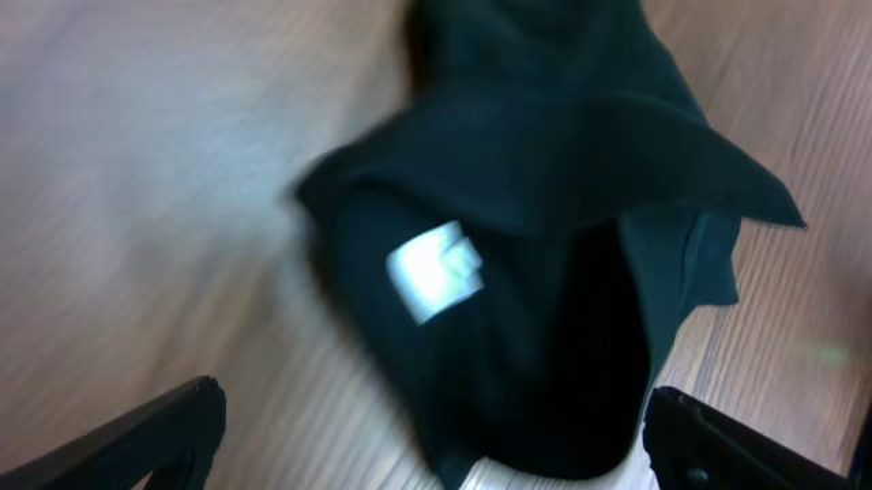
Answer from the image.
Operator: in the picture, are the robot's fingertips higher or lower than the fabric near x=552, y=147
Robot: lower
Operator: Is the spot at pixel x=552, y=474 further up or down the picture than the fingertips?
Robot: down
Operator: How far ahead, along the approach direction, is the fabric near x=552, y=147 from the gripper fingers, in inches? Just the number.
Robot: 3.6
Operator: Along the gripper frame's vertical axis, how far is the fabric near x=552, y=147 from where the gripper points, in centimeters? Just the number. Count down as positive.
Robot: -3.3
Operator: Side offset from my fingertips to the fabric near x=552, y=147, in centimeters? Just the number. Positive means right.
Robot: 4.3
